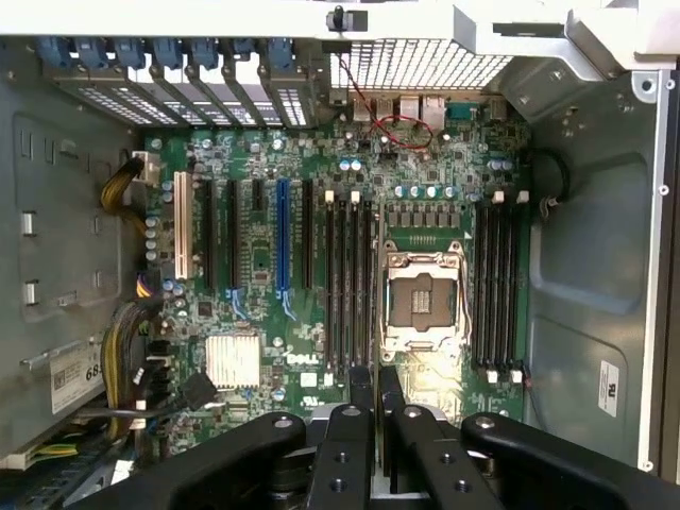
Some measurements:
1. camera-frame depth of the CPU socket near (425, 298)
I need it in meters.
0.350
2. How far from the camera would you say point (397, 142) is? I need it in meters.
0.337
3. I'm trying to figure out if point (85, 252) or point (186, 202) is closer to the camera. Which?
point (85, 252)
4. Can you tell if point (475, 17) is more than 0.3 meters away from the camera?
no
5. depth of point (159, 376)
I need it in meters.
0.347
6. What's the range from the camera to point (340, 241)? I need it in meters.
0.345
